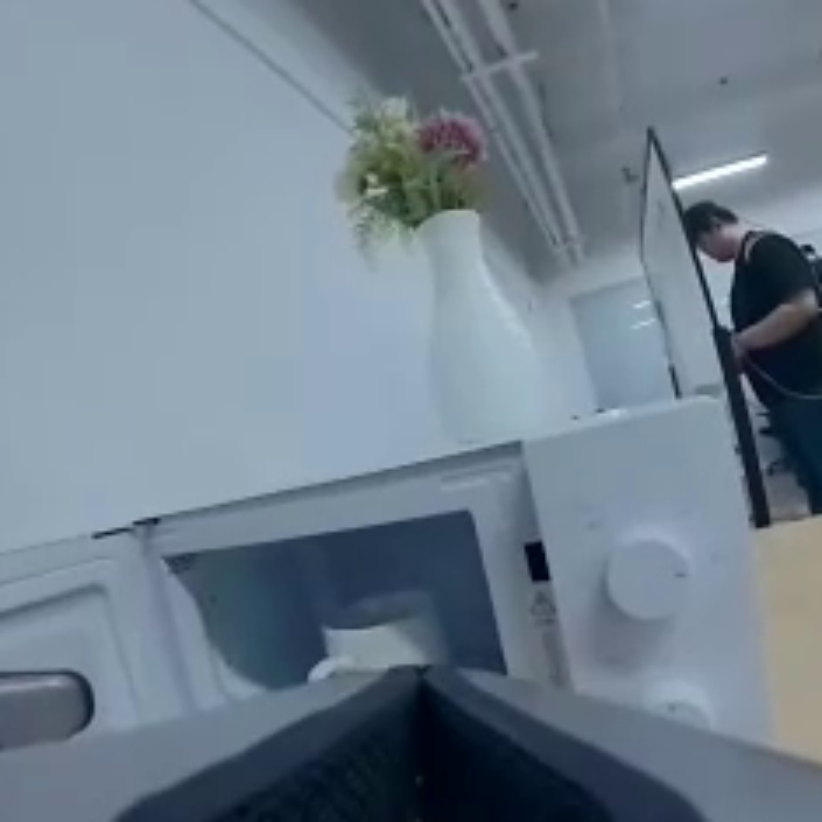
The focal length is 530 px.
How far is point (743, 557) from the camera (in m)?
0.214
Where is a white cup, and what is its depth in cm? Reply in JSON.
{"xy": [386, 634], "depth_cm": 37.6}
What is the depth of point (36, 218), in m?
0.611
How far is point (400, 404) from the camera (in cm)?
162.4
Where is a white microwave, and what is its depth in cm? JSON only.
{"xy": [589, 557], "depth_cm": 24.2}
